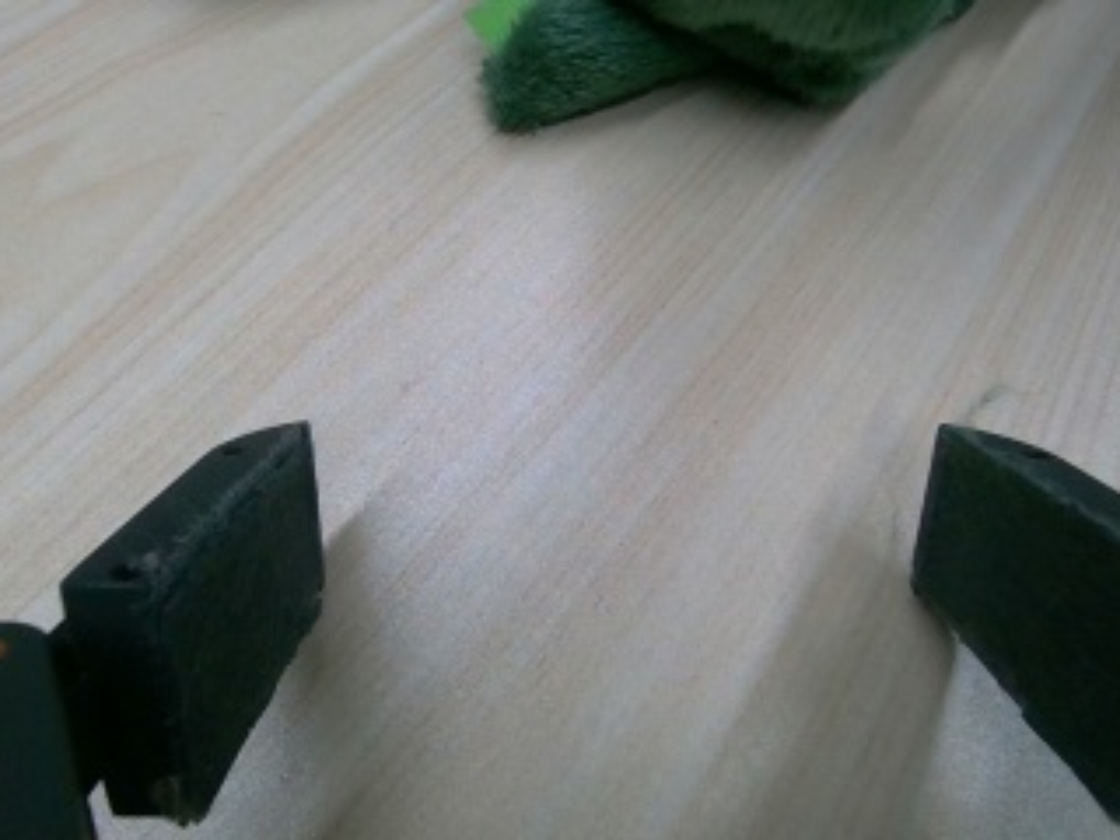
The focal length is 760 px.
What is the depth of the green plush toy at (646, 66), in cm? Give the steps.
Real size ≈ 7.6 cm
Edge pixels: (488, 66), (890, 66)
Size in the image = 890 − 488 = 402 px
Distance = focal length × real size / size in the image = 760 × 7.6 / 402 = 14.4 cm
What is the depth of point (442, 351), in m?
0.12
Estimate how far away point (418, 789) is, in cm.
9.1
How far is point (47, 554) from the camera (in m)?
0.10
